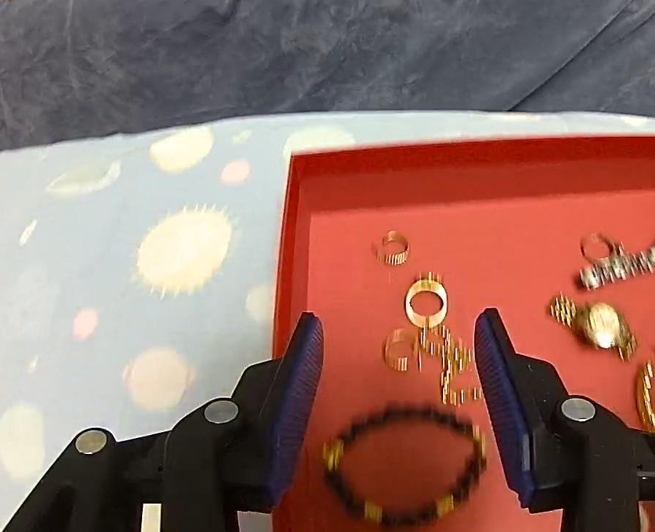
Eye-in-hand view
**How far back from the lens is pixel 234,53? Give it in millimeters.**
Approximately 679 mm.

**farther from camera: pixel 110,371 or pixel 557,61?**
Pixel 557,61.

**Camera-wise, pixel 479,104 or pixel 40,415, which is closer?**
Pixel 40,415.

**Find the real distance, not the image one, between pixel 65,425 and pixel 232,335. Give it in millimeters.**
Approximately 115 mm.

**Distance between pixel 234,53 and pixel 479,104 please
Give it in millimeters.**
Approximately 415 mm.

